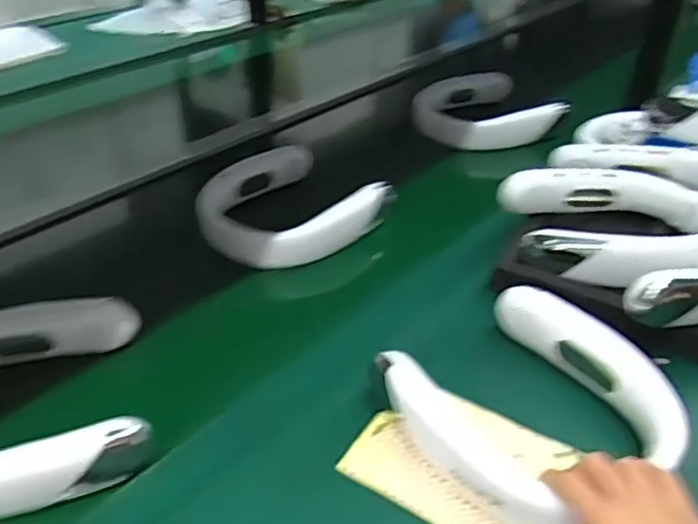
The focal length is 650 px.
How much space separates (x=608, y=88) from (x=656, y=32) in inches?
6.44

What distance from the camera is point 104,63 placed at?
4.358 ft

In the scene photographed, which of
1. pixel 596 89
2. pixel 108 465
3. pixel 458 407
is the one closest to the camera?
pixel 108 465

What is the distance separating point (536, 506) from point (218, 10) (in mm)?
1350

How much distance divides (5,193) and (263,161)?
118.5 centimetres

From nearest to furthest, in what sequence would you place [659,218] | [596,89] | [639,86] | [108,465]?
[108,465], [659,218], [639,86], [596,89]

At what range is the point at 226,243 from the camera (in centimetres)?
72.7

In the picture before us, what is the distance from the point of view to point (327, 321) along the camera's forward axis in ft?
1.977

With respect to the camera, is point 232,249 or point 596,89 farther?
point 596,89

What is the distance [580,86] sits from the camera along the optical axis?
1282 millimetres

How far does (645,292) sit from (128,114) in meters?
1.496

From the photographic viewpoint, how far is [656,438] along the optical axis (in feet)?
1.656

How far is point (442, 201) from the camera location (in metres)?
0.978

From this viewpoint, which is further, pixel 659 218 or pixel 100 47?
pixel 100 47

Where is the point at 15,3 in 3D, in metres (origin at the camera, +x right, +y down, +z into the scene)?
(-0.790, -0.612, 1.467)

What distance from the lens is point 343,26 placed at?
203.7cm

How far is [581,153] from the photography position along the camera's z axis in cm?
78.2

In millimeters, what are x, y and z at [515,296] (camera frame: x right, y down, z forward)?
(152, 32, 605)

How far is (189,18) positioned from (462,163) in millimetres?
867

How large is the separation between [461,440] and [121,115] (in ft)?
4.952

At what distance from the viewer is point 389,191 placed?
0.776 meters

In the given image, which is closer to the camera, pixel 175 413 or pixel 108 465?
pixel 108 465

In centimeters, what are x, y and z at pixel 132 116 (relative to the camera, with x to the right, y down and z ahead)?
(-59.1, -39.8, 172.1)
